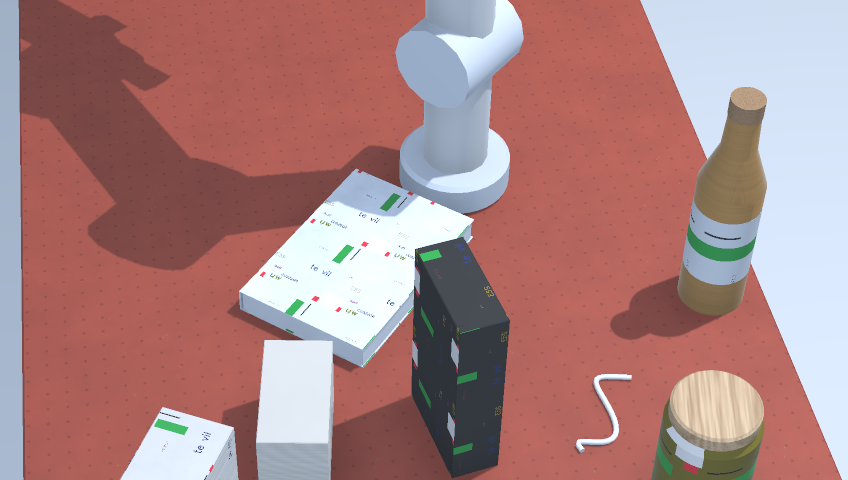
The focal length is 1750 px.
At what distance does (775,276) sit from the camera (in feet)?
8.553

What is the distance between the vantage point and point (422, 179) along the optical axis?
65.09 inches

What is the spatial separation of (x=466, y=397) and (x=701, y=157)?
479 mm

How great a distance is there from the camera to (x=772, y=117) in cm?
286.5

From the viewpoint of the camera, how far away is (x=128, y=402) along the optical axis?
1497 mm

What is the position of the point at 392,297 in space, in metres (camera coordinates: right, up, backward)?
(-0.028, -0.051, -1.558)

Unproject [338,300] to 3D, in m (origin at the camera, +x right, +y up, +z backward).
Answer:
(-0.076, -0.054, -1.554)

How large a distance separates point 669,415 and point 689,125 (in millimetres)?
493

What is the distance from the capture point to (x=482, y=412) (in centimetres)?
139.9

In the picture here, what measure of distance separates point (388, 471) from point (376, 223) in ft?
0.890

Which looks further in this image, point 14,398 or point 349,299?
point 14,398

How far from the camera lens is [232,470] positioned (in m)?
1.229

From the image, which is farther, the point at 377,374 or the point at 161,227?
the point at 161,227

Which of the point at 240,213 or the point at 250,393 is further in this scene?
the point at 240,213

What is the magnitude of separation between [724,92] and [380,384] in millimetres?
1536

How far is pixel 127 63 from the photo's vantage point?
1820 millimetres

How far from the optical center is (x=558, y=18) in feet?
6.201
